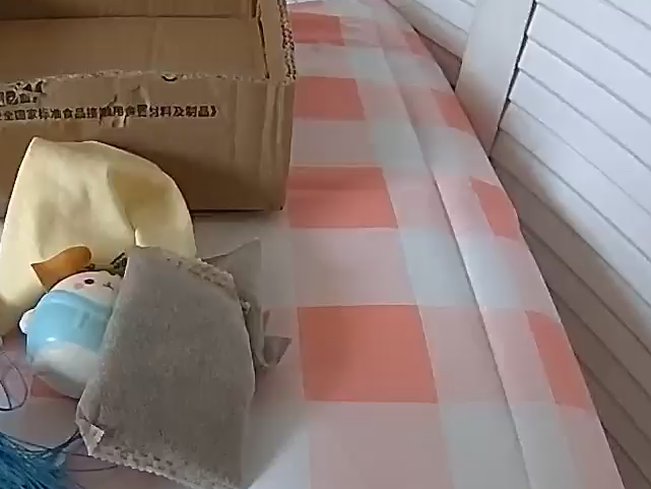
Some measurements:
- I need to know which is nearer the camera, the cardboard box near x=150, y=47 or the blue tassel near x=9, y=474.
- The blue tassel.
- I need to know which is nearer the camera, the grey pouch near x=168, y=395 or the yellow cloth near x=77, y=194.
- The grey pouch.
- narrower than 9.9cm, the grey pouch near x=168, y=395? (Y/N)
- Y.
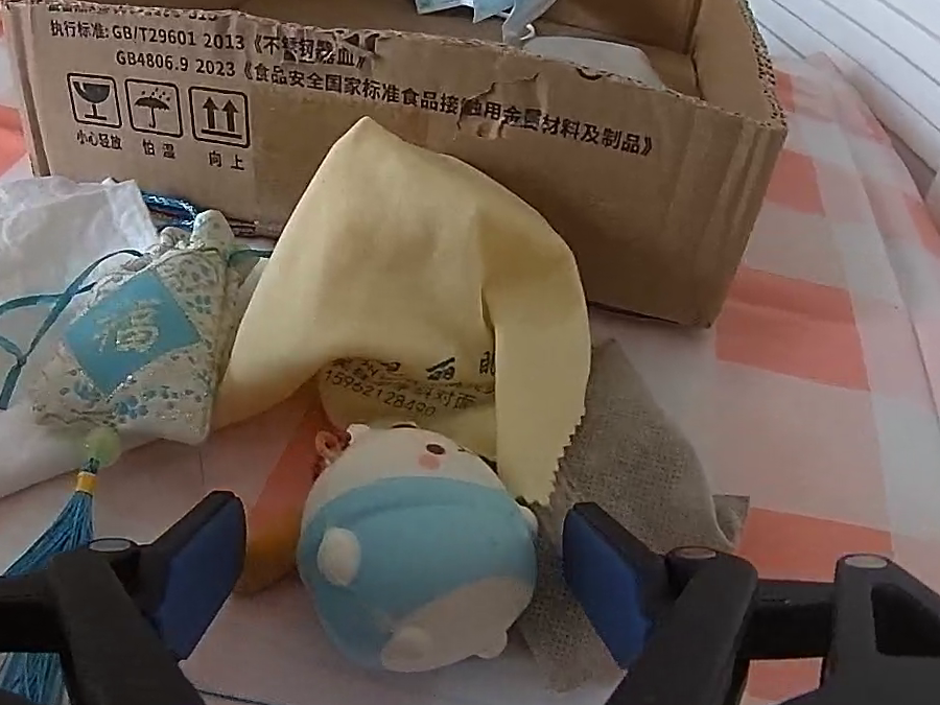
- narrower than 2.4cm, the round blue-and-white plush toy near x=418, y=551? (Y/N)
- N.
